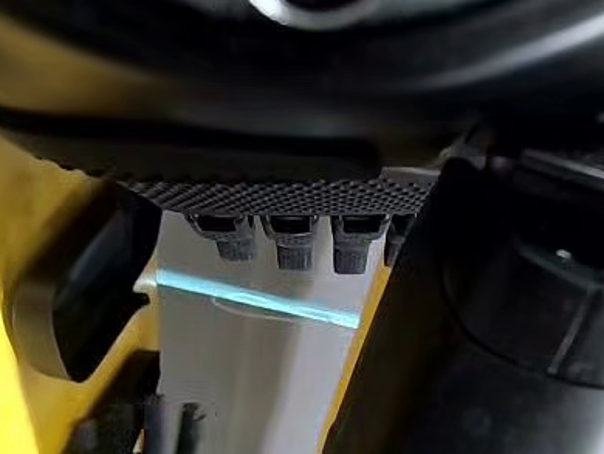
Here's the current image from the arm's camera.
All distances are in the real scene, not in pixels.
Prompt: Distance, the spot at pixel column 203, row 171 to the spot at pixel column 425, row 440? A rough figure will do. Tell me briefly.
Response: That's roughly 5 cm.

Prompt: How far back from the lens is the spot at pixel column 330, row 16? A rough figure will do. Tell me briefly.
Response: Roughly 5 cm from the viewpoint.

Prompt: Measure the straight-line distance from the spot at pixel column 497, row 13 to the spot at pixel column 93, row 160. A rough figure will do. Tell me briefly.
Response: Approximately 6 cm.

Prompt: Are the camera and the spot at pixel column 497, row 13 separated by more than 10 cm? Answer yes or no.
Response: No.

Prompt: how far between the spot at pixel column 330, row 16 and the spot at pixel column 384, row 306
A rough figure will do. Tell me briefly.
Response: They're about 4 cm apart.

Prompt: What's the camera depth reading for the spot at pixel column 411, row 360? A rough figure will do. Tell me briefly.
Response: I'd say 6 cm.

